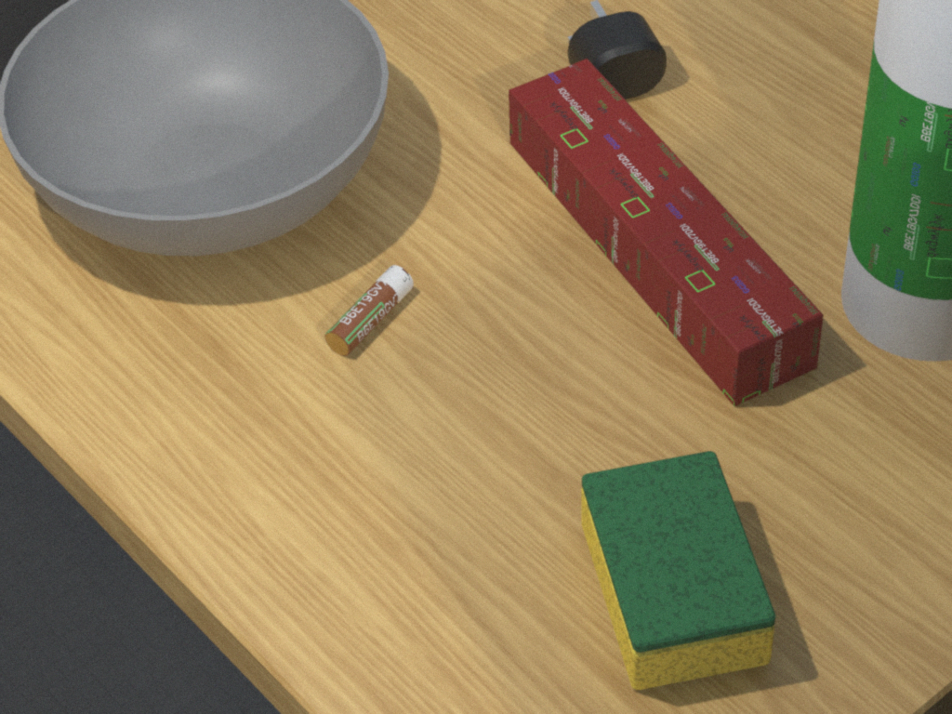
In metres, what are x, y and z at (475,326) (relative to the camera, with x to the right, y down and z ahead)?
(0.000, -0.014, 1.033)

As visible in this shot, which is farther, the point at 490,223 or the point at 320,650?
the point at 490,223

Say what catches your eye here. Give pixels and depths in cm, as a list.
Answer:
- box (665,232): 101.8 cm
- plug (620,50): 110.6 cm

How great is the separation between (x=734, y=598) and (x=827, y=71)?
36.0 centimetres

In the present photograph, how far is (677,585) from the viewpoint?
2.924 ft

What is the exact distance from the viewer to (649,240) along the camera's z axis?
39.95 inches

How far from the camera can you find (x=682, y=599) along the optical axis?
887mm

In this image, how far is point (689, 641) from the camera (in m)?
0.877

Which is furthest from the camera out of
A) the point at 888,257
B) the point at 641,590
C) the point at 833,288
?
the point at 833,288

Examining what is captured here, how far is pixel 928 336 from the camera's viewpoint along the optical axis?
3.274ft

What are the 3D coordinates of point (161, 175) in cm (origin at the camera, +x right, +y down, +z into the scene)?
(-15.4, -8.9, 110.1)

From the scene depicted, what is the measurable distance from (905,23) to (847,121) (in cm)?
23.2

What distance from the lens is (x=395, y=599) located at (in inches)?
36.67

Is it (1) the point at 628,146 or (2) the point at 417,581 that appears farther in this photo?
(1) the point at 628,146

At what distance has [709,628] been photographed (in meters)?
0.877

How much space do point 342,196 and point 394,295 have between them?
8.3 cm

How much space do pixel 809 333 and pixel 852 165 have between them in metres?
0.143

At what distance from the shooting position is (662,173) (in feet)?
3.424
